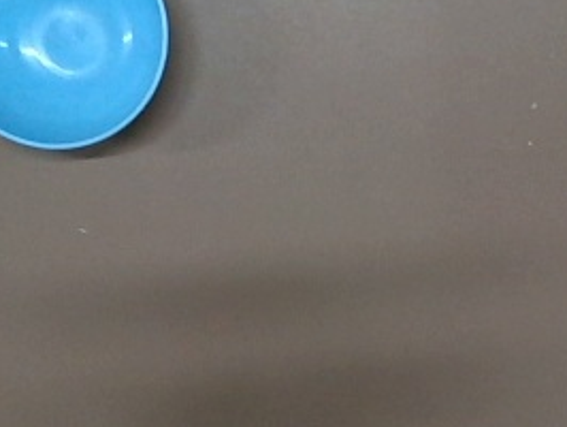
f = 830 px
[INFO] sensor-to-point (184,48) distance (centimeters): 54
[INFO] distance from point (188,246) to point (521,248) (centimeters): 23
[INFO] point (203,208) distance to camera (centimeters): 56
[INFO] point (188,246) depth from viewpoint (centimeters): 56
